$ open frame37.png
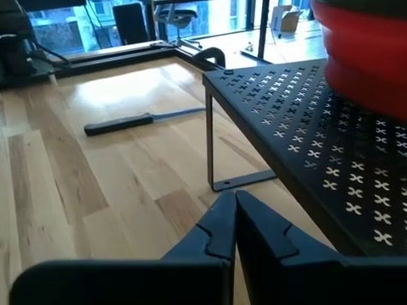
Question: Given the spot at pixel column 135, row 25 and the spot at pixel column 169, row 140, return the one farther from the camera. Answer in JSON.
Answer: {"value": "spot at pixel column 135, row 25"}

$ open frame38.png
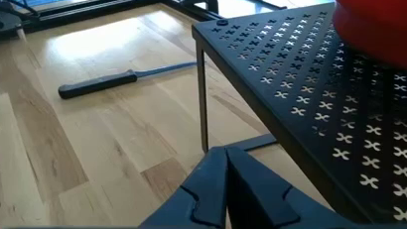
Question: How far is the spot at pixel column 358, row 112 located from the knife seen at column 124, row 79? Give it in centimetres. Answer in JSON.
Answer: {"value_cm": 35.2}

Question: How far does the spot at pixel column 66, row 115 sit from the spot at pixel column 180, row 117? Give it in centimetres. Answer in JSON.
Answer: {"value_cm": 14.5}

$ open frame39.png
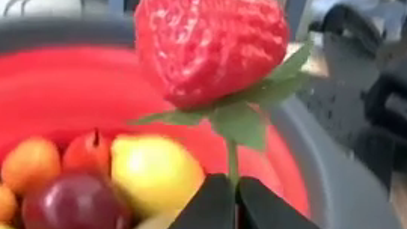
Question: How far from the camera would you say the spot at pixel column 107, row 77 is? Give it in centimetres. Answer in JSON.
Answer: {"value_cm": 23.8}

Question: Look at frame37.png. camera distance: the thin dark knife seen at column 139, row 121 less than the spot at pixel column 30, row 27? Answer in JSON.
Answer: {"value": true}

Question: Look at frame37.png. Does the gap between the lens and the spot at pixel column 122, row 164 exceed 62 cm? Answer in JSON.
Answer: {"value": false}

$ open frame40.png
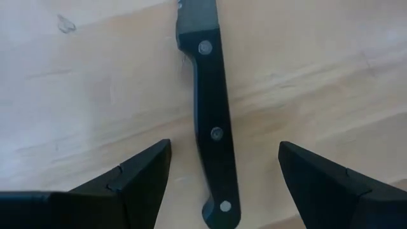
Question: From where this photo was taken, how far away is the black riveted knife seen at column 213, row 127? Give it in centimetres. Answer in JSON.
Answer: {"value_cm": 9.2}

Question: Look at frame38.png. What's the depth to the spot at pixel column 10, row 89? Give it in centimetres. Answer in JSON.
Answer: {"value_cm": 45.0}

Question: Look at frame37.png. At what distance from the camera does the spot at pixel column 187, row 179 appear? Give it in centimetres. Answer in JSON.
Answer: {"value_cm": 33.9}

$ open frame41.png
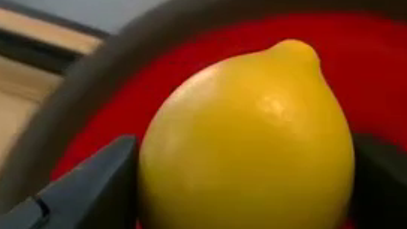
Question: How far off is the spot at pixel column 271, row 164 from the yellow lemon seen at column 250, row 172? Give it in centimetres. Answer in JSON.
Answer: {"value_cm": 0.4}

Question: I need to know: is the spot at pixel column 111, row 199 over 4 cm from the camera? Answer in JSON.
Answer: {"value": true}

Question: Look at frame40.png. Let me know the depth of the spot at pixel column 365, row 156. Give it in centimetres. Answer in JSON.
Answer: {"value_cm": 12.0}

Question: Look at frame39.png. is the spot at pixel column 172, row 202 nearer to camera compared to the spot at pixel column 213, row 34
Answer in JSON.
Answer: {"value": false}

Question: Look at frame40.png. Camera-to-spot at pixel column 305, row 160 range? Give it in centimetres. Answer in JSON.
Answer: {"value_cm": 7.8}

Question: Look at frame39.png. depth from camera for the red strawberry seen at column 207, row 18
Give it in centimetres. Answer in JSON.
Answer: {"value_cm": 9.5}

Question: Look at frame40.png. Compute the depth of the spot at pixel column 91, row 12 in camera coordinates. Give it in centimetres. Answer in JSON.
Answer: {"value_cm": 8.7}

